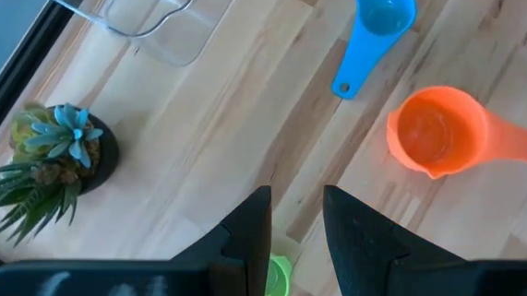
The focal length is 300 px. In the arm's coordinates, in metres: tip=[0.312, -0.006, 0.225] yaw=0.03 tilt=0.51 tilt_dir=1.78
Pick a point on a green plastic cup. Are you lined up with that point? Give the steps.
Green plastic cup: at (281, 266)
Where the gripper would land: (303, 196)
Gap right in the picture ≈ -0.023 m
Gap up in the picture ≈ -0.071 m
Picture right, in the arm's axes = (cos(yaw), sin(yaw)) = (cos(0.03), sin(0.03)) = (1.000, 0.030)
Picture up, in the arm's axes = (-sin(yaw), cos(yaw)) = (-0.030, 1.000)
Move = gap right × picture right + gap up × picture up = -0.023 × (1.000, 0.030) + (-0.071) × (-0.030, 1.000) = (-0.021, -0.072) m
Target = tip + move = (0.312, -0.006) + (-0.021, -0.072) = (0.291, -0.078) m
Length of the move = √((-0.021)² + (-0.072)²) = 0.075 m
Lined up (within 0.02 m)? 0.075 ≥ 0.02, so no
